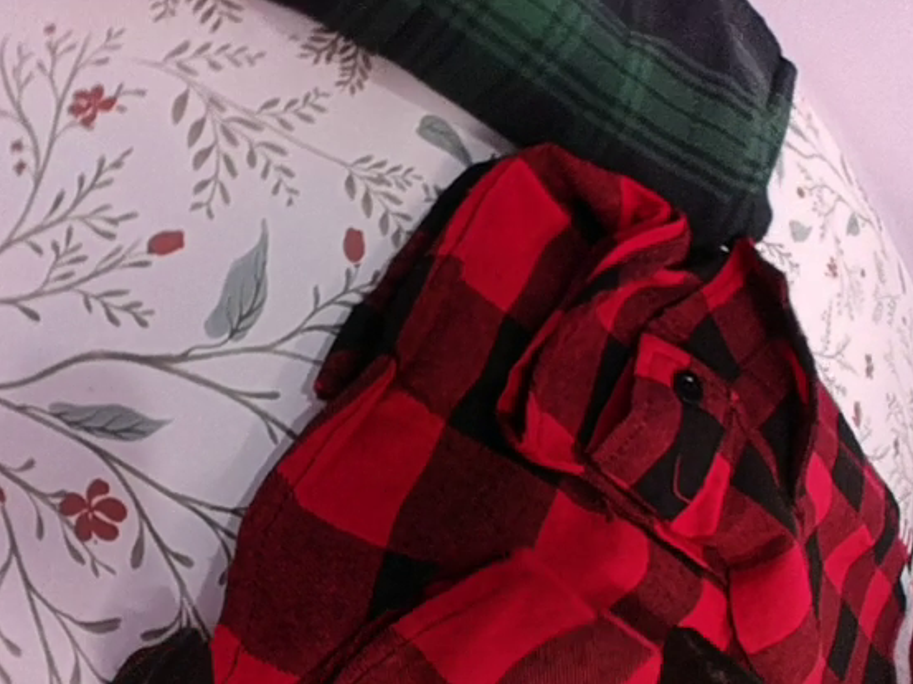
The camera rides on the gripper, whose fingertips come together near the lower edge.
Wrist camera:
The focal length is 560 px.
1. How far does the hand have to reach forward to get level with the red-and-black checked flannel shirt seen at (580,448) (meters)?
Still 0.07 meters.
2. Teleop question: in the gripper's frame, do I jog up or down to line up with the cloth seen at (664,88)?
Move up.
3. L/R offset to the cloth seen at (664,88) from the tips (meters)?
It's 0.07 meters to the right.
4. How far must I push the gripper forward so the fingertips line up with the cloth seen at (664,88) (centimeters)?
The cloth seen at (664,88) is 11 centimeters ahead.
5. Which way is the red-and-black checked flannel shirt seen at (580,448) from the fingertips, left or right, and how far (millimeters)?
Looks like 42 millimeters to the right.
